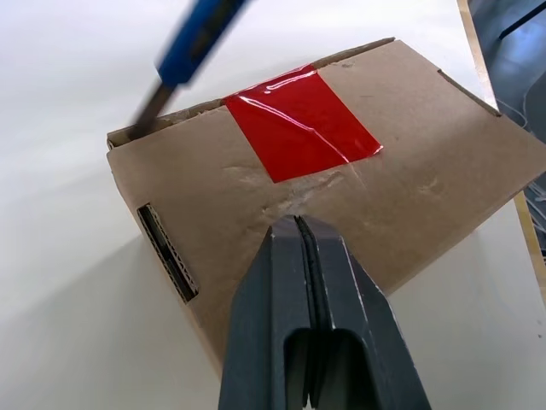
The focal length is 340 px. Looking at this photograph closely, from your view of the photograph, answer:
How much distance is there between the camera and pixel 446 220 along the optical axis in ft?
0.381

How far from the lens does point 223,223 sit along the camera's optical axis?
107 mm

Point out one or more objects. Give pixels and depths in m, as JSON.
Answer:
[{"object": "tape", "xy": [299, 120], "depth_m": 0.136}]

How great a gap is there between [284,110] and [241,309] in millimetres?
98

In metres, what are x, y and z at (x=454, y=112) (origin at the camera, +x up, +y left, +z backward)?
(0.042, -0.081, -0.148)

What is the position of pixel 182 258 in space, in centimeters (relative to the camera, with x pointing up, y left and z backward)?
(-1.5, 2.7, -10.0)

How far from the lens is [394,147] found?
5.25 inches

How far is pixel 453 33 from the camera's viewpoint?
0.290 metres

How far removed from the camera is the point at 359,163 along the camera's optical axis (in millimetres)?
126

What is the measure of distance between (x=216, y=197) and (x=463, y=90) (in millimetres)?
129

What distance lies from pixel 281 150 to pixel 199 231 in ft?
0.144

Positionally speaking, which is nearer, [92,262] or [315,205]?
[315,205]

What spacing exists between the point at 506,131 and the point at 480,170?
0.099 ft

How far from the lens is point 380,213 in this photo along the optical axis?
0.115 m

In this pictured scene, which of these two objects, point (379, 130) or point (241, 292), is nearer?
point (241, 292)

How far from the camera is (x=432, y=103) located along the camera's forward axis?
150 mm

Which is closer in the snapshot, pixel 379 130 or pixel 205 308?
pixel 205 308

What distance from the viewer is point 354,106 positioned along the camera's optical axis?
14.4 centimetres
